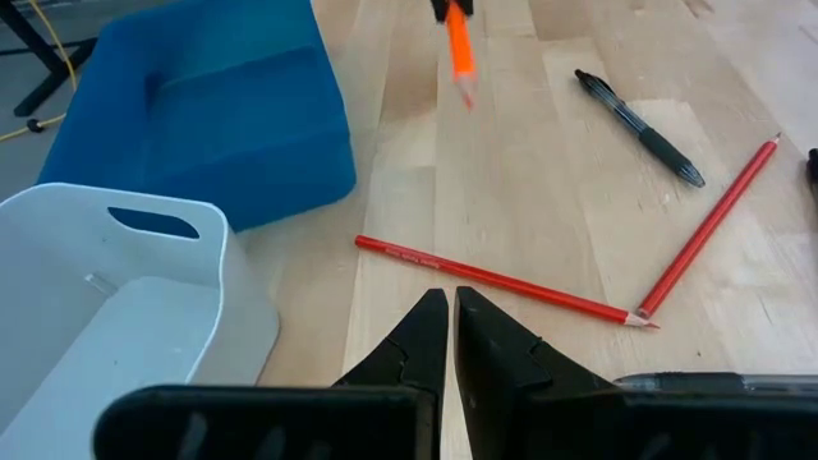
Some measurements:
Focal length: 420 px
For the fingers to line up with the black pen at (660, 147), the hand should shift 15.4 centimetres to the right.
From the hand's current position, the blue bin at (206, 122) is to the left.
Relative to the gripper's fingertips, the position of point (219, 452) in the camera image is lower.
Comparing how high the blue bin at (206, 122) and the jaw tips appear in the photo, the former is higher.
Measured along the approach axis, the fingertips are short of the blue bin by 28.8 centimetres.
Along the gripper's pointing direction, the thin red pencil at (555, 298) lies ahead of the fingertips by 10.0 centimetres.
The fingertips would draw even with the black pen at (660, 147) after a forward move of 18.1 centimetres.
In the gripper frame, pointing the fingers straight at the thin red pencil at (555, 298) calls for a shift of 6.6 centimetres to the right and 5.3 centimetres down.
